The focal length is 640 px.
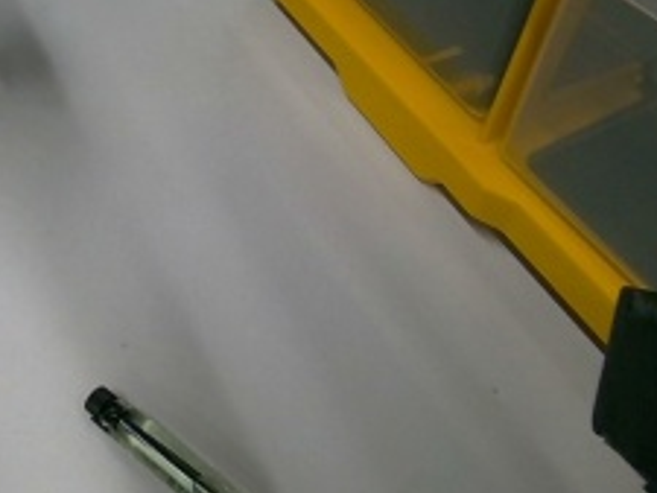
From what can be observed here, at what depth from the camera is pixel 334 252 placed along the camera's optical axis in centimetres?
20.7

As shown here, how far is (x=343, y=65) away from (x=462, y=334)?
10.7 cm

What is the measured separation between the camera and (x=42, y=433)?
0.164 m

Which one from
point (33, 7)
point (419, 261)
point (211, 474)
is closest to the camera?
point (211, 474)

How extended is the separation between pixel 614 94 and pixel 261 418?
120 mm

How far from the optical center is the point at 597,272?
18.4 centimetres

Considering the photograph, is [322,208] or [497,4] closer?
[497,4]

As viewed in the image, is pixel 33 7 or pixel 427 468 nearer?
pixel 427 468

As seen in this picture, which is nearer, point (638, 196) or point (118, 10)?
point (638, 196)

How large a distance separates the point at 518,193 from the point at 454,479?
0.273 feet

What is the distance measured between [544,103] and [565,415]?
85 mm

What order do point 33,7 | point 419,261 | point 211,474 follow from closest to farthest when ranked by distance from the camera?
point 211,474 < point 419,261 < point 33,7

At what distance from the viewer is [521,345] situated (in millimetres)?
195

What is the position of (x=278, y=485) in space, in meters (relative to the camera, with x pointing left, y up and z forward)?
(0.013, -0.062, 0.165)

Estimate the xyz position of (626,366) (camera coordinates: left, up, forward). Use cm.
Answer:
(-3.9, -1.6, 9.1)

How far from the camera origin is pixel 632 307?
90 mm

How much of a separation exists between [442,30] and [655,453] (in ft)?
0.509

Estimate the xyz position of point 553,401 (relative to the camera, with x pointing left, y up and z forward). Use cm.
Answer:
(-6.0, -4.3, 18.6)

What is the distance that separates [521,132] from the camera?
7.60 inches

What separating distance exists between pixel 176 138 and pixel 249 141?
27mm

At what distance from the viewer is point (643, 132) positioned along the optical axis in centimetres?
16.3

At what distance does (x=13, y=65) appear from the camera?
24.5 cm

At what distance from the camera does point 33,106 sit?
0.233m
